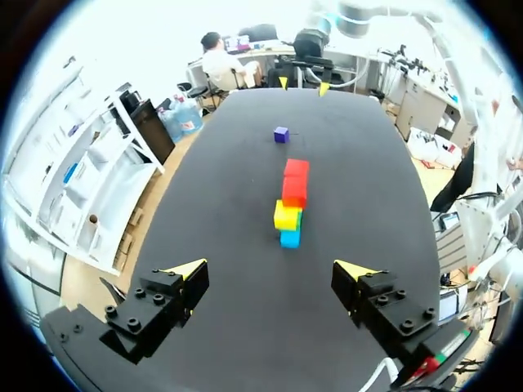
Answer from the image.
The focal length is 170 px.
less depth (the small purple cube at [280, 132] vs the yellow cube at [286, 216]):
The yellow cube.
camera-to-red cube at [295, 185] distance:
22.2 centimeters.
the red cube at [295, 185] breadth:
3.1 centimeters.
